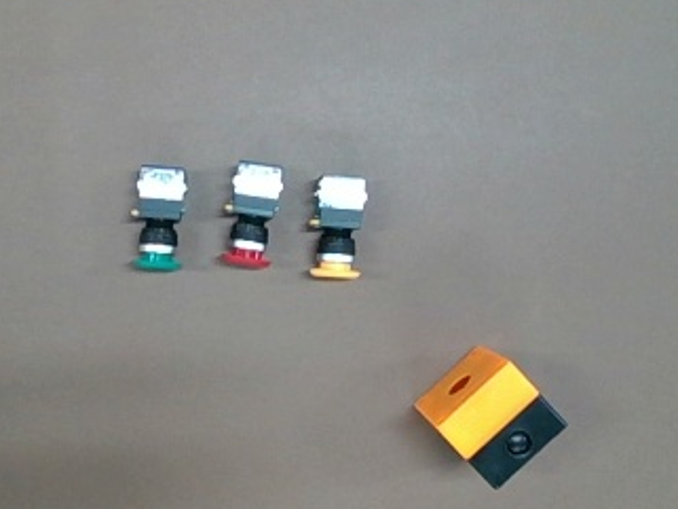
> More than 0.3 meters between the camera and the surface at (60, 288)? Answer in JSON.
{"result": true}
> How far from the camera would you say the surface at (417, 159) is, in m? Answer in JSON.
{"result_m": 0.656}
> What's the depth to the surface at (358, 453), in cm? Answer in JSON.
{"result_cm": 66.3}
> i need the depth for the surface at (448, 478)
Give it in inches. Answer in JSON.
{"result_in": 26.6}
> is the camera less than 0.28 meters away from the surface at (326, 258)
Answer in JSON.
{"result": false}
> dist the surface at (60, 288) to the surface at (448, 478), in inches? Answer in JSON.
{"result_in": 13.7}
